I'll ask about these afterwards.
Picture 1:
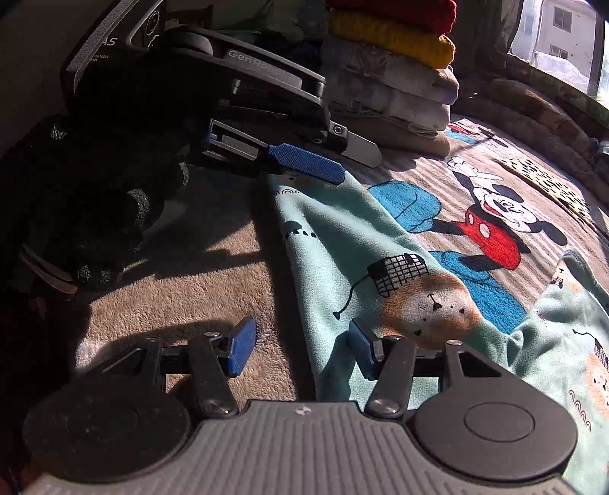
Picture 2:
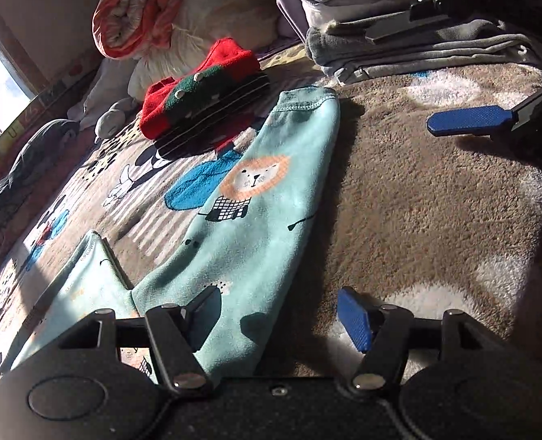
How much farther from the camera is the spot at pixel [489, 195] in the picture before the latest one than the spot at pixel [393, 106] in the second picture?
0.100 metres
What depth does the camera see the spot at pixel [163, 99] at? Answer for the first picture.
0.101 metres
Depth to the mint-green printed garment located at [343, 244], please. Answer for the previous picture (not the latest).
0.195 metres
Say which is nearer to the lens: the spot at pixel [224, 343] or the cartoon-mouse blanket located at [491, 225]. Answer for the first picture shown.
The spot at pixel [224, 343]
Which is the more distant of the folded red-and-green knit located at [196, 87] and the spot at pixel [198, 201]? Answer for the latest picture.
The folded red-and-green knit located at [196, 87]
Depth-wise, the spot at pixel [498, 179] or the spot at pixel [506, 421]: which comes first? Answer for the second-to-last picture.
The spot at pixel [506, 421]
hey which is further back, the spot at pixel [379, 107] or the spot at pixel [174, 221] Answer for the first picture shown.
The spot at pixel [379, 107]
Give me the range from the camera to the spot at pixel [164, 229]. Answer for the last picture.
0.281 metres
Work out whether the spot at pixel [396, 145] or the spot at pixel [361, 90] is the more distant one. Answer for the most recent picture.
The spot at pixel [361, 90]
